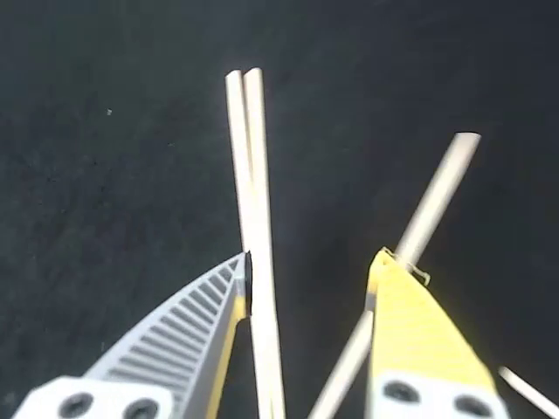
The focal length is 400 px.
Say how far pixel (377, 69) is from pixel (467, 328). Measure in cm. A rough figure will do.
Just about 14 centimeters.
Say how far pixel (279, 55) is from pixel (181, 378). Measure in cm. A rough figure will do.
Just about 16 centimeters.
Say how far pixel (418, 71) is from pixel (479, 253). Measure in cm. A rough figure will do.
Just about 10 centimeters.
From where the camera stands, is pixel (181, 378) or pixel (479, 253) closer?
That would be pixel (181, 378).
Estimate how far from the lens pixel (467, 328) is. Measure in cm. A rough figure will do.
It's 20 centimeters away.
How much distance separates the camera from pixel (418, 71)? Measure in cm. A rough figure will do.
It's 20 centimeters away.
